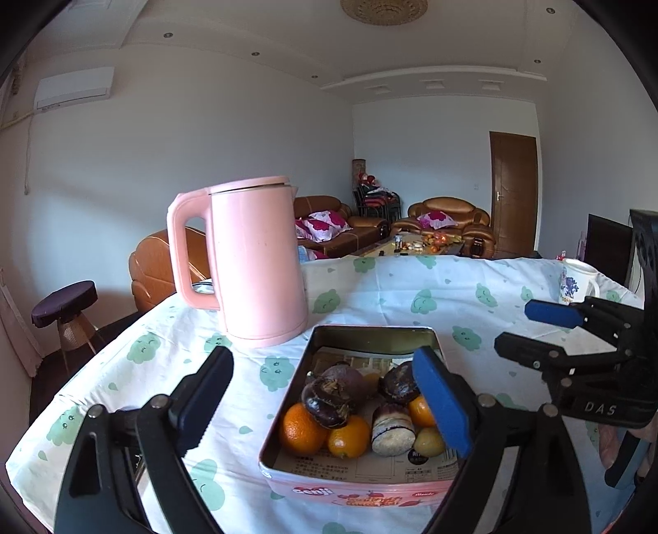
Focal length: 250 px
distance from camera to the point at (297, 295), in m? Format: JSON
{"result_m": 0.37}
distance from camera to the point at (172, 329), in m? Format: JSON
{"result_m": 0.35}
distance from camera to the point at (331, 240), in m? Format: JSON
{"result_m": 2.76}
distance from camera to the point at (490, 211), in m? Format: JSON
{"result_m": 3.44}
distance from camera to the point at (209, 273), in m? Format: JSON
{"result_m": 1.12}
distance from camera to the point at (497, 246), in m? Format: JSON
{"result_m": 3.53}
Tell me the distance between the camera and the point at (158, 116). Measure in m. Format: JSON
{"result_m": 1.64}
